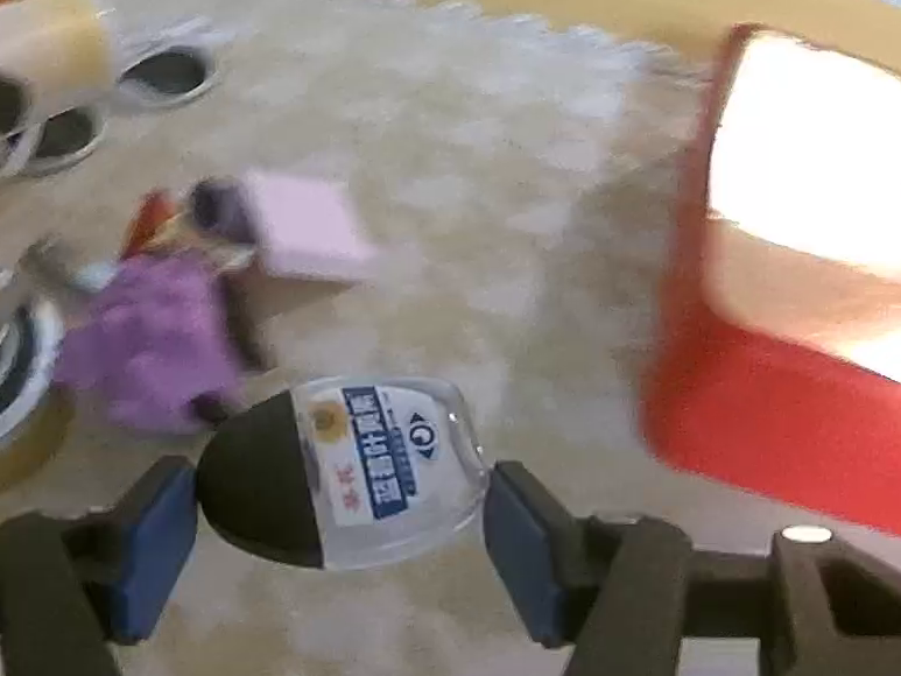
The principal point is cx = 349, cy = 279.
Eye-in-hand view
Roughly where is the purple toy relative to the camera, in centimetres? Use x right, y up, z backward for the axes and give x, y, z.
[-5.2, -2.0, -23.4]

